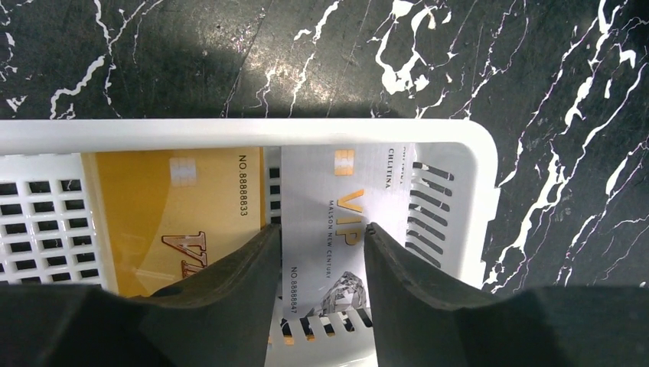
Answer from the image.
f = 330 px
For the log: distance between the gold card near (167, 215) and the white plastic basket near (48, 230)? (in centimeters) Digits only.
4.6
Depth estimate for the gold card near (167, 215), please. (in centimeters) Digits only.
12.3
